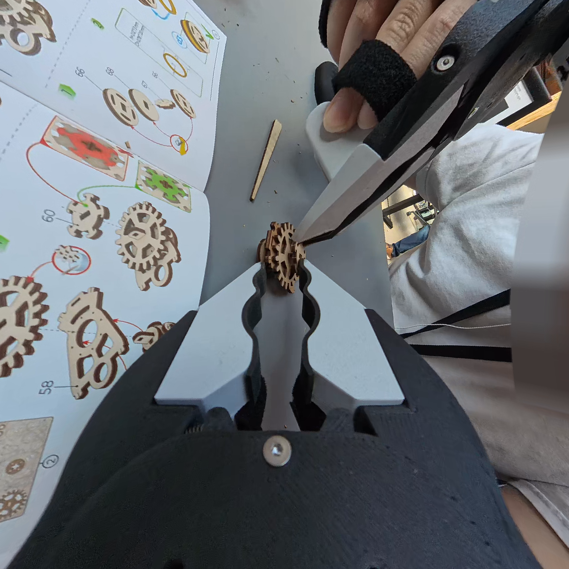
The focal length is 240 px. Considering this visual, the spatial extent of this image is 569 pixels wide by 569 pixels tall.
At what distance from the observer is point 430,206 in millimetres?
3643

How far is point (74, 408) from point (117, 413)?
34mm

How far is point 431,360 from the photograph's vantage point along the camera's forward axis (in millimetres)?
312

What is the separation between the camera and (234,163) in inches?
6.67

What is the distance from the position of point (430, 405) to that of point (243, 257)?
124 mm

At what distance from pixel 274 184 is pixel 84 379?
0.175 meters

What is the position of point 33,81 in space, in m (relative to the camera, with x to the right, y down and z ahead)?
(-0.098, -0.080, 0.094)

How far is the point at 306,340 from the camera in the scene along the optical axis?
0.266ft

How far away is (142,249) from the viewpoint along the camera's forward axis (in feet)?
0.323

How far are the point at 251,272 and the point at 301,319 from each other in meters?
0.080

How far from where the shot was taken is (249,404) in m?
0.134

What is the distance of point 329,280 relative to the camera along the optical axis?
0.369ft

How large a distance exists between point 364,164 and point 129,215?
4.24 inches

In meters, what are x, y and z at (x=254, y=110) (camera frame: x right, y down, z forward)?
(-0.026, -0.146, 0.201)

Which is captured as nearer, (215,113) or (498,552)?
(498,552)

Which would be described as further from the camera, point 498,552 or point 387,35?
point 387,35

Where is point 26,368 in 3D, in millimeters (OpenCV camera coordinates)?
(-78, 25, 72)

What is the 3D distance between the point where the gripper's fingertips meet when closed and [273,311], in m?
0.036

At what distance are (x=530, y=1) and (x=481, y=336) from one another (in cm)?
29.3

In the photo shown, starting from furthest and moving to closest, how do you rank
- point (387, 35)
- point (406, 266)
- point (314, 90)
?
point (406, 266), point (314, 90), point (387, 35)

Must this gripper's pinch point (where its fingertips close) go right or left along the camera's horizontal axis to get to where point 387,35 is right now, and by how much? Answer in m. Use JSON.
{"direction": "right", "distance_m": 0.048}

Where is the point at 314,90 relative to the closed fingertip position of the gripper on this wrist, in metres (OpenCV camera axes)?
(0.039, -0.236, 0.155)

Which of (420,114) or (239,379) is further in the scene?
(420,114)

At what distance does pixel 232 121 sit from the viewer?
0.582 ft

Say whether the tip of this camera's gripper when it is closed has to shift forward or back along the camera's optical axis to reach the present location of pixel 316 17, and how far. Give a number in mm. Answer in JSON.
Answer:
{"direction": "forward", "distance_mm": 224}

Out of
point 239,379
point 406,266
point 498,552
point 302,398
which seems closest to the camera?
point 498,552

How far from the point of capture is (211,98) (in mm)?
166
